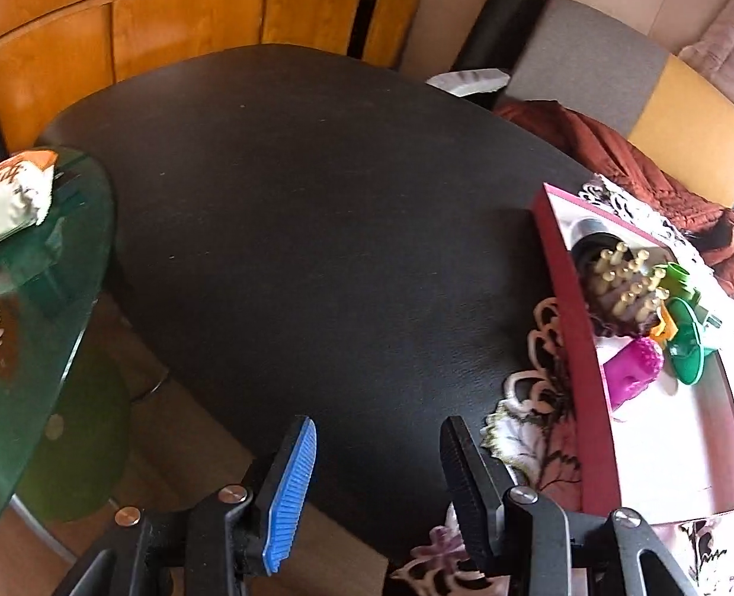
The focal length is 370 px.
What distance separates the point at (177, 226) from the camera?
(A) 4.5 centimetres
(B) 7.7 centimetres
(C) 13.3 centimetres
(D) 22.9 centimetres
(D) 22.9 centimetres
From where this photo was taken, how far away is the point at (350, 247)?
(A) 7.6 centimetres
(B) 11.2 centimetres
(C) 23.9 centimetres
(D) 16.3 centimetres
(C) 23.9 centimetres
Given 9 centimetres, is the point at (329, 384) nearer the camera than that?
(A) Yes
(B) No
(B) No
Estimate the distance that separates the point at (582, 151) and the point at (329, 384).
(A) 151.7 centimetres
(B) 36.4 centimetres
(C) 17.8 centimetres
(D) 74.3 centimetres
(D) 74.3 centimetres
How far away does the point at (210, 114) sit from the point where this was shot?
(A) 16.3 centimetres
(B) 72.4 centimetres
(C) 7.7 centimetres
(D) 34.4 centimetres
(D) 34.4 centimetres
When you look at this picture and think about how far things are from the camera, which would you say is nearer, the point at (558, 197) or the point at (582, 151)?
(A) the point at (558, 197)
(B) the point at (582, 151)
(A) the point at (558, 197)
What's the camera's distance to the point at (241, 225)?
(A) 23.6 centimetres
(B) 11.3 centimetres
(A) 23.6 centimetres
